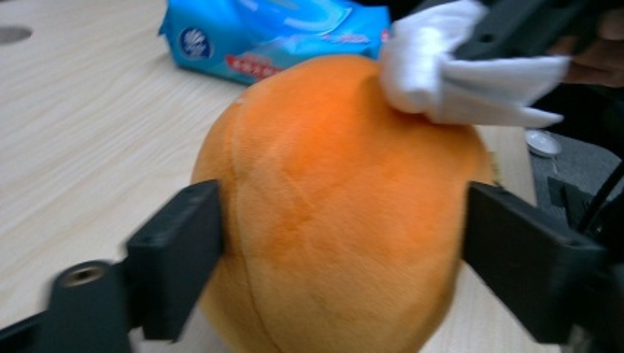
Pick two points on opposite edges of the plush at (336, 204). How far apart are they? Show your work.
True span ≈ 6.3 cm
Edge pixels: (222, 204), (465, 204)
Apparent span = 465 − 222 = 243 px
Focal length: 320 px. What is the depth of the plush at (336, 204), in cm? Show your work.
Distance from the camera = focal length × true span / apparent span = 320 × 6.3 / 243 = 8.3 cm
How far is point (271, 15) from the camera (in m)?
0.28
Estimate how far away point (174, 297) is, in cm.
6.1
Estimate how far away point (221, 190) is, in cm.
8.3
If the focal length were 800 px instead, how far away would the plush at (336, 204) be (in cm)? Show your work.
Distance from the camera = focal length × true span / apparent span = 800 × 6.3 / 243 = 20.7 cm
